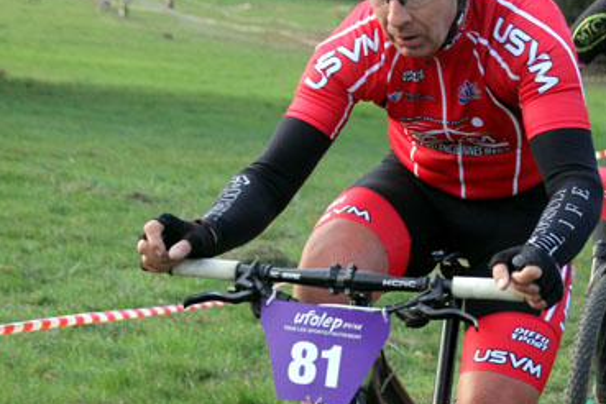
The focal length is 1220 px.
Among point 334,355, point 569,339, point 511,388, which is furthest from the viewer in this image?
point 569,339

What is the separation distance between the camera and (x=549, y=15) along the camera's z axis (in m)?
3.87

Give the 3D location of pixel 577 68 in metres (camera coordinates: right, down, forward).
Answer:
(0.86, -0.42, 3.80)

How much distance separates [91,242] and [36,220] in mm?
989

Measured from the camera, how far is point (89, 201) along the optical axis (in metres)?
12.9

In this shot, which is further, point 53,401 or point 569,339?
point 569,339

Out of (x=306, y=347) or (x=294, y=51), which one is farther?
(x=294, y=51)

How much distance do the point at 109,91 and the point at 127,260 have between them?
60.4ft

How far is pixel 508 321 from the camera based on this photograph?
368 centimetres

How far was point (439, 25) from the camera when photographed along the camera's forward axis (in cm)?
363

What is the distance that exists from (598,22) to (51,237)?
6.14m

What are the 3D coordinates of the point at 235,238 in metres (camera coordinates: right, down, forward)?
(-0.19, 0.11, 3.55)

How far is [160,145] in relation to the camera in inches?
739

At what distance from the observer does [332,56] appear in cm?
390

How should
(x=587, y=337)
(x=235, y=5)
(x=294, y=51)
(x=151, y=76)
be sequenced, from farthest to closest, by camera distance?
(x=235, y=5)
(x=294, y=51)
(x=151, y=76)
(x=587, y=337)

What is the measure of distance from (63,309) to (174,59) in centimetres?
3073

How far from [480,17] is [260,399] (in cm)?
321

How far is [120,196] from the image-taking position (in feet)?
43.8

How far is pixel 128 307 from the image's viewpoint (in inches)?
339

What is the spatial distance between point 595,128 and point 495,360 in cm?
2452

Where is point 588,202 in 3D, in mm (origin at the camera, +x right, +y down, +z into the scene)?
(812, 2, 3444)

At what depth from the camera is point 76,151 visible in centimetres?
1700

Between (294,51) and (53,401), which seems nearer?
(53,401)
